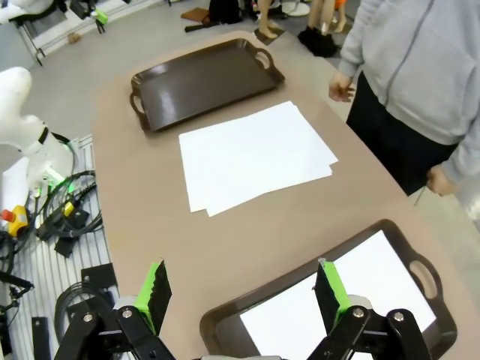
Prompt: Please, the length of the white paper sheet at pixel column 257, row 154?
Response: 315 mm

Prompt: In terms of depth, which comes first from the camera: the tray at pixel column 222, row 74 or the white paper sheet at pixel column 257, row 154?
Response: The white paper sheet

